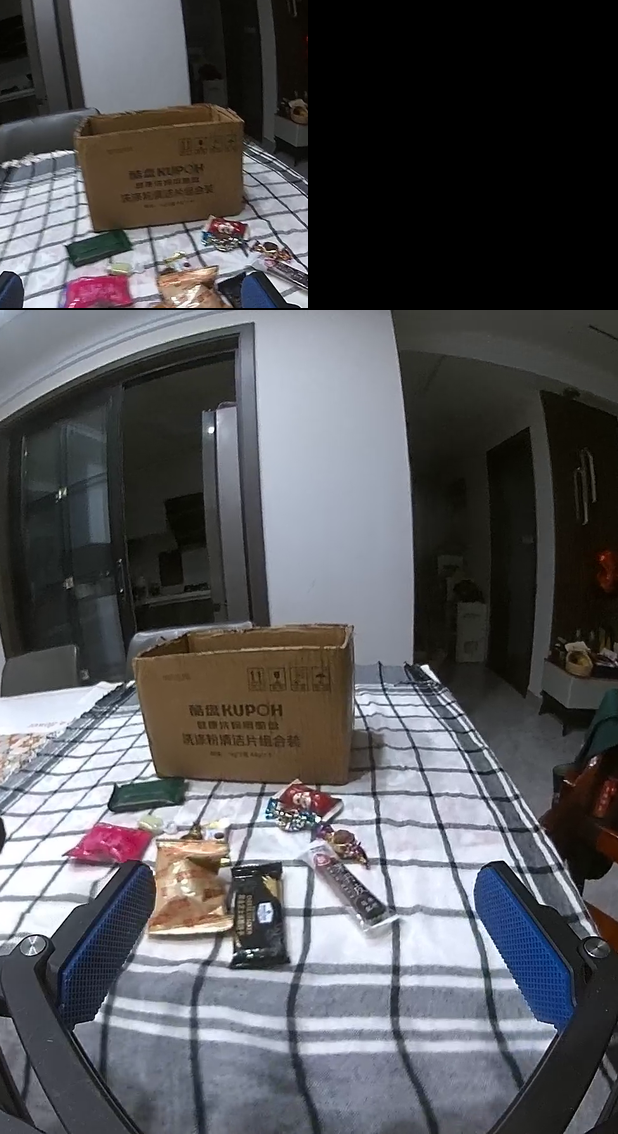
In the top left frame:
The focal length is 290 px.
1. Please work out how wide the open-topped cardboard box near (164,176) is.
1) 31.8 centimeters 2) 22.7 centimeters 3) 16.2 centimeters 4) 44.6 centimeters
2)
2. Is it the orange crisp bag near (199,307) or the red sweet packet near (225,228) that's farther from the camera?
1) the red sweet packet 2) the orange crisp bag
1)
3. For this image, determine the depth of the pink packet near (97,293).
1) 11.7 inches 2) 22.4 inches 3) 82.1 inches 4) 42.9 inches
1)
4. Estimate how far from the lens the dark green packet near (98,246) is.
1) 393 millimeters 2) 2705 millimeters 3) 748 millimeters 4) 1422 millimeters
1)
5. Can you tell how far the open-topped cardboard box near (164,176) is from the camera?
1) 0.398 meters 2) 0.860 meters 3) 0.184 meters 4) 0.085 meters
1)
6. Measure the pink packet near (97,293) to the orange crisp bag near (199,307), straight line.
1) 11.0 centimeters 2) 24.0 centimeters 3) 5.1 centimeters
1)
